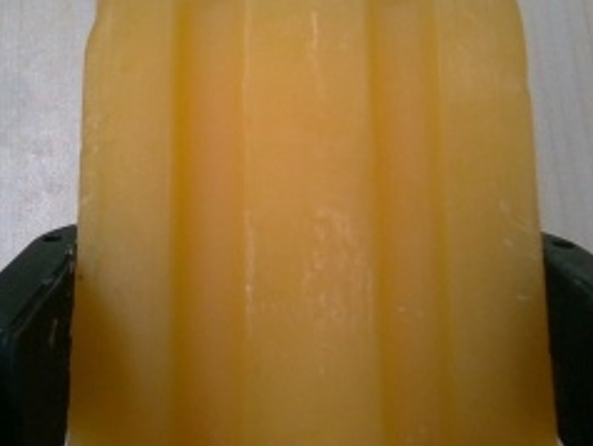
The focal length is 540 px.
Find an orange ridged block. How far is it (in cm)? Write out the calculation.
Position in the image: (312, 374)
Opposite edges: (80, 246), (539, 246)
Apparent size = 539 − 80 = 459 px
Real size ≈ 6.7 cm
Depth = focal length × real size / apparent size = 540 × 6.7 / 459 = 7.9 cm
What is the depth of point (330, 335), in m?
0.074
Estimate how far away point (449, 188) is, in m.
0.078
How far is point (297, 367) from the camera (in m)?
0.074
